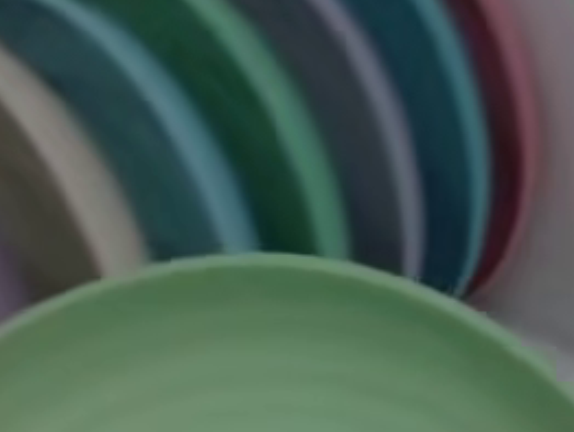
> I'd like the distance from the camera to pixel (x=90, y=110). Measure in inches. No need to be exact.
16 in
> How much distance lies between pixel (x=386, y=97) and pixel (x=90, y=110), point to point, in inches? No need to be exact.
4 in
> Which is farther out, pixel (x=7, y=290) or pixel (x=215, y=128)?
Pixel (x=215, y=128)
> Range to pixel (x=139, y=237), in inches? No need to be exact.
15 in
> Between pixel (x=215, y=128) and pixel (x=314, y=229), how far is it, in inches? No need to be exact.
2 in
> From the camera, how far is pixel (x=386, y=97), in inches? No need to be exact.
17 in
